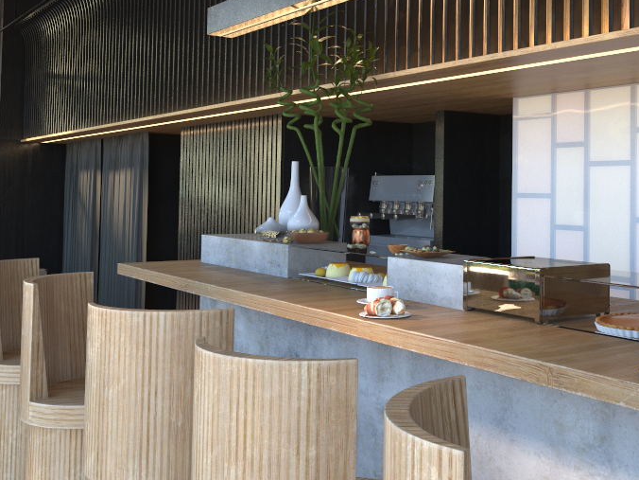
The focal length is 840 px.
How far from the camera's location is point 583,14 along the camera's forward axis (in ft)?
10.4

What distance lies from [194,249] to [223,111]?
1903 millimetres

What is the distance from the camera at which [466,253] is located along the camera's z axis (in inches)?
234

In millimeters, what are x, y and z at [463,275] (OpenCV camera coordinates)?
(485, 123, 2825)

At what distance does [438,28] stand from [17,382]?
238 centimetres

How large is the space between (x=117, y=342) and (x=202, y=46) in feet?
14.3

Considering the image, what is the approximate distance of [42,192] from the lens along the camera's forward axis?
11617 mm

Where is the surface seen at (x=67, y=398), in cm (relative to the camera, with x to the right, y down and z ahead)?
(-86, 54, 319)

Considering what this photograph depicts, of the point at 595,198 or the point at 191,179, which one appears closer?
the point at 595,198

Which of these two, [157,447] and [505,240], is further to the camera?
[505,240]

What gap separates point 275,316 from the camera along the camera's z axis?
4.06m

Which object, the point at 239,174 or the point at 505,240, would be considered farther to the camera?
the point at 239,174

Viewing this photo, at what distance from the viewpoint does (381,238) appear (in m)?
6.49

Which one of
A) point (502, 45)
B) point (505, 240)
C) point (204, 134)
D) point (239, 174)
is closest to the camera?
point (502, 45)

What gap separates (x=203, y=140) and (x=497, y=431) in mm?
5442

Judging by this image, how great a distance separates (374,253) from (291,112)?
10.1 ft

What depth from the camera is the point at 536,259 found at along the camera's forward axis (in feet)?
9.27

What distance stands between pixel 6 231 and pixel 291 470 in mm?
10481

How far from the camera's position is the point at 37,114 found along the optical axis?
35.5ft

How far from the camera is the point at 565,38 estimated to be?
326 cm

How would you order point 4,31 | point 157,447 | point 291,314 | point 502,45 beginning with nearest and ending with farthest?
point 157,447
point 291,314
point 502,45
point 4,31

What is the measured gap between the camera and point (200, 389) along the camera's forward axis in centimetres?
186

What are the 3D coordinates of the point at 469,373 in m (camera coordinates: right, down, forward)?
(0.50, 0.45, 2.83)
